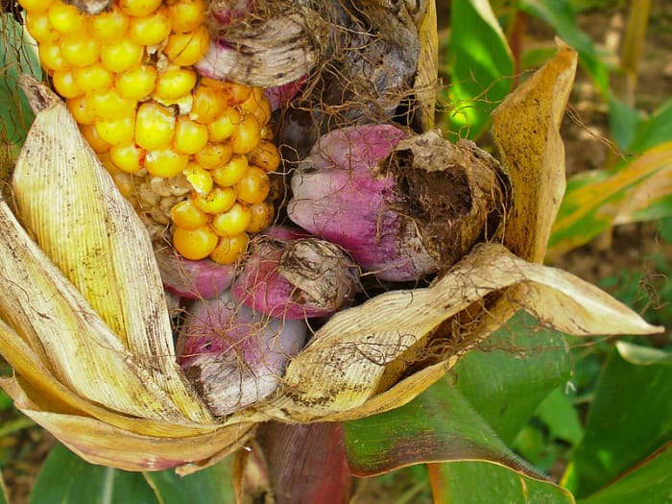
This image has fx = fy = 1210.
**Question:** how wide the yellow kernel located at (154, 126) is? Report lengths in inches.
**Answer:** 0.4in

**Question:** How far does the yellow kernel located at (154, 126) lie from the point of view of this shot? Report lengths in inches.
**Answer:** 11.2in

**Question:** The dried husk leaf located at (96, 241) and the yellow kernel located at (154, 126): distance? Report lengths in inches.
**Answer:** 1.3in

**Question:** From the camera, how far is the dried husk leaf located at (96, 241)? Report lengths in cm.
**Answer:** 29.8cm

